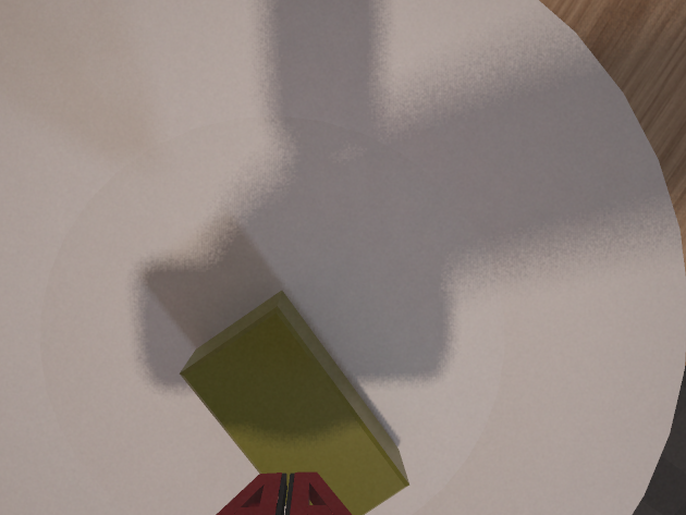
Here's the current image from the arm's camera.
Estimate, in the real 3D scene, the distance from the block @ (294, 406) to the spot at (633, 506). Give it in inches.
4.9 in
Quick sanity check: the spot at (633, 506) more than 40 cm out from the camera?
no
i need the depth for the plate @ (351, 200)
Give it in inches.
6.4 in
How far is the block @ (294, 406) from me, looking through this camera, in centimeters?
14.7 cm
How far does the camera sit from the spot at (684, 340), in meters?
0.164 m
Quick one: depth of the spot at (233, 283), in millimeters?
164 mm
